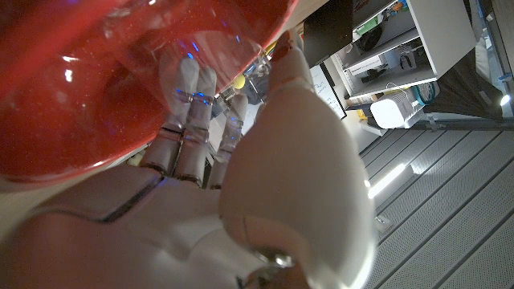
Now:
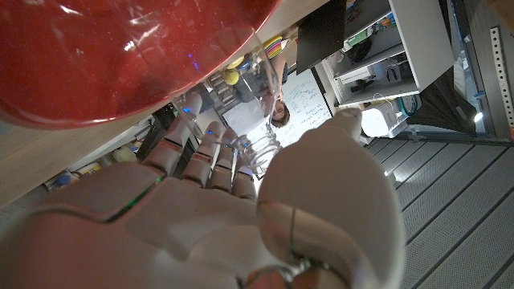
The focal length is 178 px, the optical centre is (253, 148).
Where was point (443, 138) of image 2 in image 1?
[465, 125]
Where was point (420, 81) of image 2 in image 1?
[437, 66]
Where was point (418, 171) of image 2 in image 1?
[437, 162]
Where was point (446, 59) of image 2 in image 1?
[466, 40]
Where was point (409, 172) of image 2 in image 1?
[428, 163]
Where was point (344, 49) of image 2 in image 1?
[353, 40]
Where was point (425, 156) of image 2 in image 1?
[445, 145]
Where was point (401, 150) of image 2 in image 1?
[418, 140]
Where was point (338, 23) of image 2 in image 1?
[346, 17]
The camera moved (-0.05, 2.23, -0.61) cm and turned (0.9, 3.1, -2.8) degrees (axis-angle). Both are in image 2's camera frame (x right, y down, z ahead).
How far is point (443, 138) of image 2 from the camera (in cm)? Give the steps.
Same point in image 1: (465, 125)
Lens distortion: small
Corrected for the turn = (465, 125) rotated by (-0.9, -3.1, 2.8) degrees = (444, 139)
Parallax in x = 444 − 443 = 1 px, too small to triangulate
Estimated depth ≈ 193.9 cm
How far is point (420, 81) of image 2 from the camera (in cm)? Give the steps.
Same point in image 1: (437, 66)
Lens distortion: small, but non-square pixels can throw off triangulation
Estimated depth ≈ 145.6 cm
